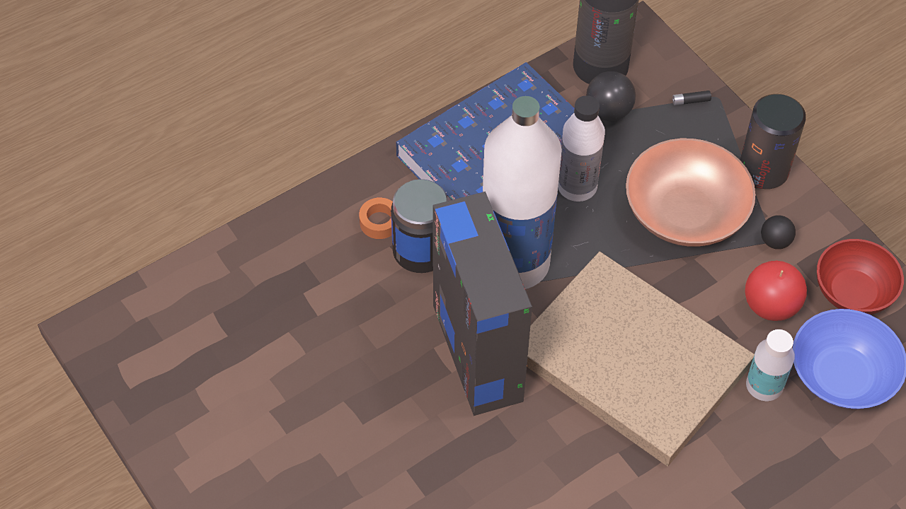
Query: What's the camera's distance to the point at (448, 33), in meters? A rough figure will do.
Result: Around 3.4 meters.
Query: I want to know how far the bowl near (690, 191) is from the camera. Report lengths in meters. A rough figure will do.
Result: Roughly 2.1 meters from the viewpoint.
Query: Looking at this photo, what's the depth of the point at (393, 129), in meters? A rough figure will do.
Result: Its depth is about 3.3 meters.
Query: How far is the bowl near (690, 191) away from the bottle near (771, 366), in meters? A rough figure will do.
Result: approx 0.3 meters
